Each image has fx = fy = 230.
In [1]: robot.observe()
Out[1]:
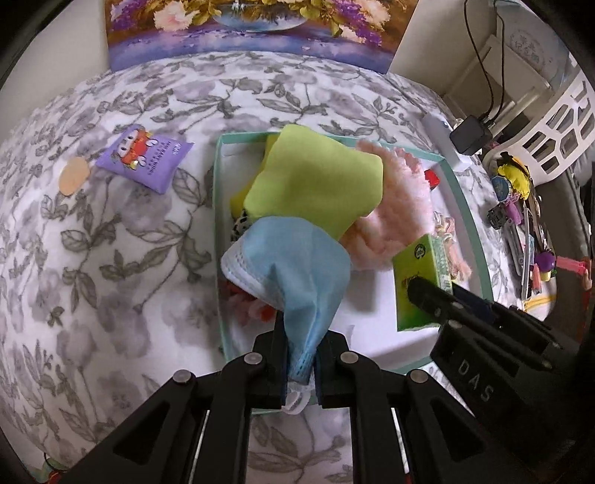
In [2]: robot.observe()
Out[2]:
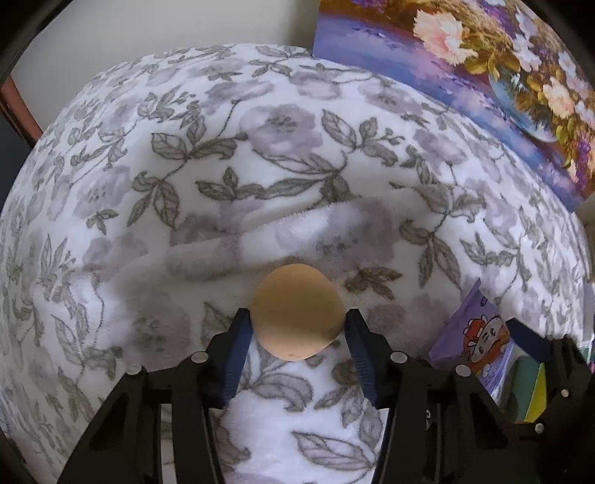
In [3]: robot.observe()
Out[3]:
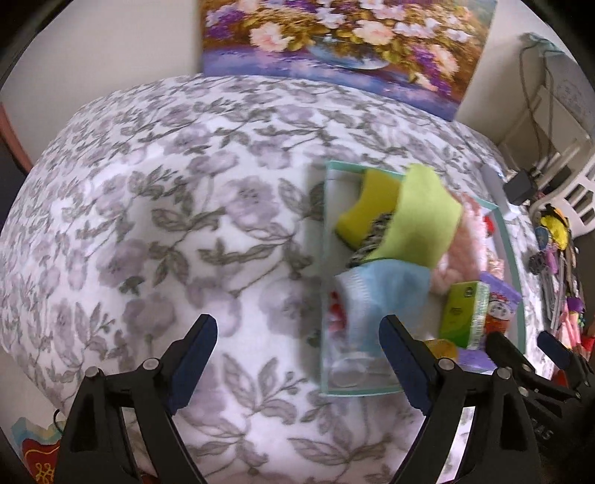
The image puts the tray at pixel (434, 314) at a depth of 209mm.
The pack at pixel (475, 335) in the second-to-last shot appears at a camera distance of 98mm.
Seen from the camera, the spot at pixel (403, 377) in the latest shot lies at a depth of 78mm.
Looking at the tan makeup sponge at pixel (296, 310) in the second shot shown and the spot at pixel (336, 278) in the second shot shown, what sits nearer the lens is the tan makeup sponge at pixel (296, 310) in the second shot shown.
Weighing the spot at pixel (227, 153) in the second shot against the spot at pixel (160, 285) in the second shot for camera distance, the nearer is the spot at pixel (160, 285) in the second shot.
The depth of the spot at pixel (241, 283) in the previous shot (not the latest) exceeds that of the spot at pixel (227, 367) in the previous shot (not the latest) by 52mm.
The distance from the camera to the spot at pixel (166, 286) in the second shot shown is 121mm.
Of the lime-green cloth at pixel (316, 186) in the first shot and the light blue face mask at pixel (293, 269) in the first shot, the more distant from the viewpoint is the lime-green cloth.
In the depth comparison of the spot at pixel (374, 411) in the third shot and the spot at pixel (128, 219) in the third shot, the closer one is the spot at pixel (374, 411) in the third shot.
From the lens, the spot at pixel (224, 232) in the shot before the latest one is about 137mm away.
